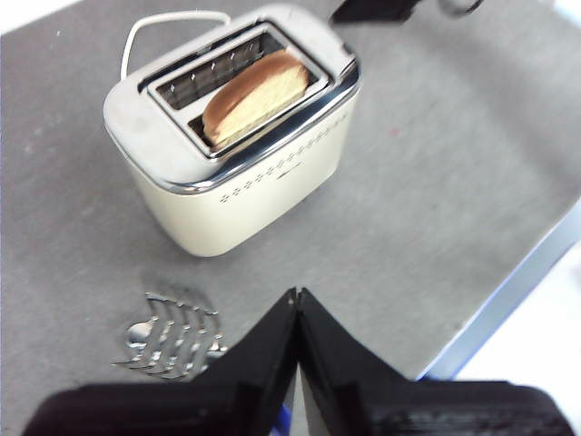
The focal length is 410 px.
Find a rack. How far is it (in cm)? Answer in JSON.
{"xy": [173, 334], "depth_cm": 47.0}
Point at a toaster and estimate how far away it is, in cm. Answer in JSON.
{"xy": [246, 187], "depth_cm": 39.9}
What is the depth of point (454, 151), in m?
0.619
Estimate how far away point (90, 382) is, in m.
0.441
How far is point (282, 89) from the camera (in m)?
0.378
